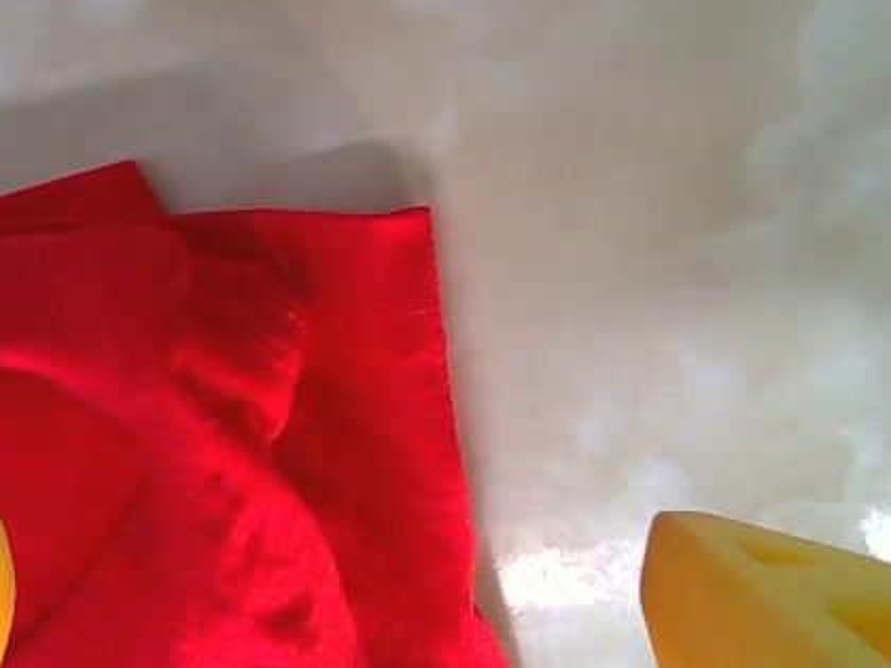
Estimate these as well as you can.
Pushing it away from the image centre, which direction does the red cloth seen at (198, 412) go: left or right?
Left

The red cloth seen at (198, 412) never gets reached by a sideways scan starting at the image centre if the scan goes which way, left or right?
Right

